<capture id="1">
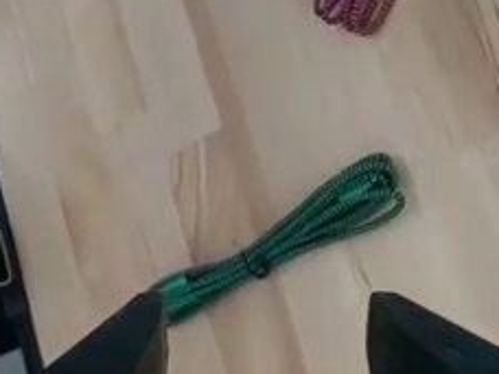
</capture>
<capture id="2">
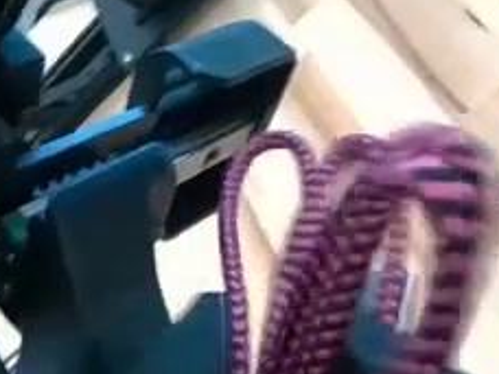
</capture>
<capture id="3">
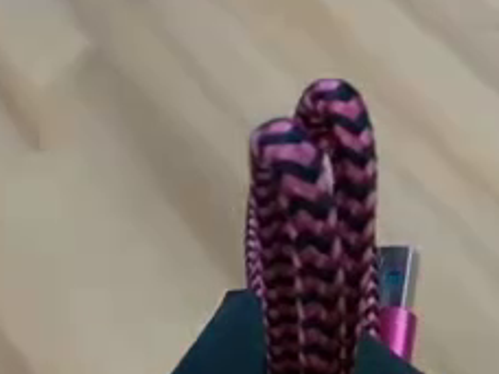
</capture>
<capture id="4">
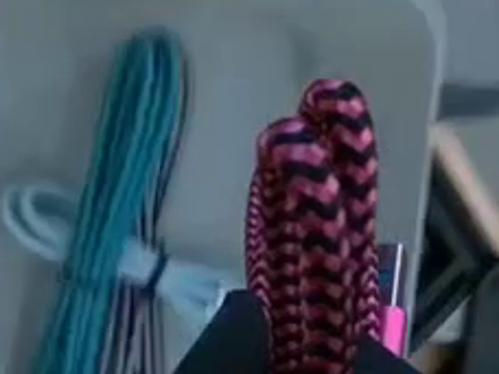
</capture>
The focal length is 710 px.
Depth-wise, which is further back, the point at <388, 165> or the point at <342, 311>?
The point at <388, 165>.

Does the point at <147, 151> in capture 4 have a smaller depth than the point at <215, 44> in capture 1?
Yes.

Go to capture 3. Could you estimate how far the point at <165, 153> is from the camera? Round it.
36cm.

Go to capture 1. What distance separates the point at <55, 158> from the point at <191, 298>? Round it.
15cm.

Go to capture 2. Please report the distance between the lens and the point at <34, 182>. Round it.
14cm.

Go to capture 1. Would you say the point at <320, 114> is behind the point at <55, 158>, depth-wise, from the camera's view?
No.

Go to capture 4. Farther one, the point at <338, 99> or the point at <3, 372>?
The point at <3, 372>.

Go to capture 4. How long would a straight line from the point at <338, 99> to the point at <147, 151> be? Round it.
17cm.

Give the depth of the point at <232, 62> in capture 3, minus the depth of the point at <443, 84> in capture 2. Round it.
-8cm.

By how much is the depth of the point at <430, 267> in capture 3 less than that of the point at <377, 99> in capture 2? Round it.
16cm.

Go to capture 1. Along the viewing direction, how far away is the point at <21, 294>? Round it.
48cm.

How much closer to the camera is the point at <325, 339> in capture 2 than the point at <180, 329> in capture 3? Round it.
25cm.

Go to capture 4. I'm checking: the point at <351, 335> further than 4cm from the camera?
Yes.

